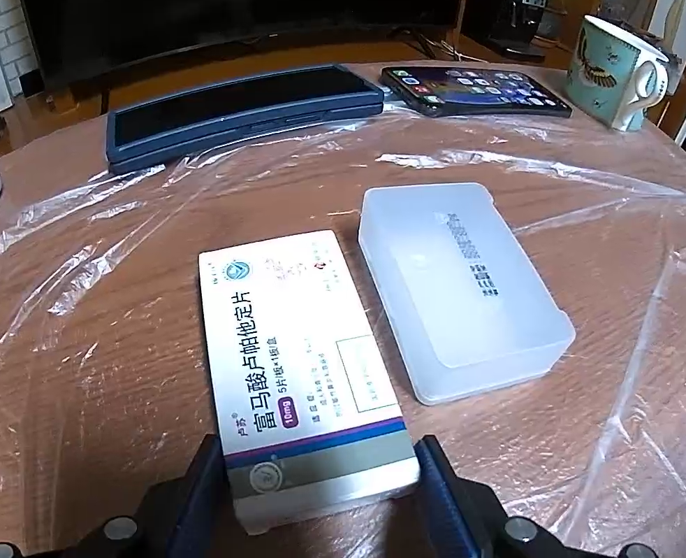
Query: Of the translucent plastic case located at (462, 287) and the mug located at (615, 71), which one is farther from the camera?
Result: The mug
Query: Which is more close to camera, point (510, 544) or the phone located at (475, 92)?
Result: Point (510, 544)
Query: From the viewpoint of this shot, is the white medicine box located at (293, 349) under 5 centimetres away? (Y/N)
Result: N
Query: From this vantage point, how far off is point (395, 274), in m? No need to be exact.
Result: 0.14 metres
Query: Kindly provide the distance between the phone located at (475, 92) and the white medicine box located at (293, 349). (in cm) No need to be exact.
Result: 24 centimetres
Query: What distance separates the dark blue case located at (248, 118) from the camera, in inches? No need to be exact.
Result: 8 inches
